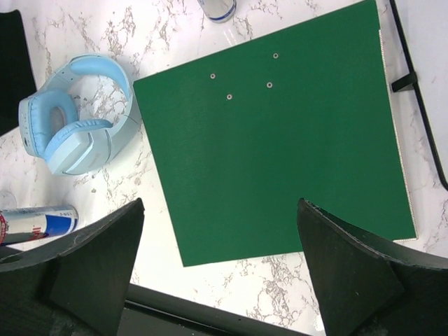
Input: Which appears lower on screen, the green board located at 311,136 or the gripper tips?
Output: In the photo, the gripper tips appear lower than the green board located at 311,136.
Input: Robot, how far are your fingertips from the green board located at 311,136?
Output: The distance from the fingertips to the green board is 23 cm.
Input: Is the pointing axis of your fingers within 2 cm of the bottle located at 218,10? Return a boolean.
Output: false
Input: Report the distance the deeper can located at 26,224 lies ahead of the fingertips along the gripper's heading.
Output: In the gripper's forward direction, the gap from the tips to the deeper can located at 26,224 measures 12 cm.
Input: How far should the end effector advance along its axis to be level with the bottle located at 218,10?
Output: Moving straight along its axis, the tool tip reaches the level of the bottle located at 218,10 after 37 cm.
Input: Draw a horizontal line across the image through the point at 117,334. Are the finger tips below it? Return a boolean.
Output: False.
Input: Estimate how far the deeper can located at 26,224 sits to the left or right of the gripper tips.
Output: Compared with the fingertips, the deeper can located at 26,224 sits off to the side by 29 cm to the left.
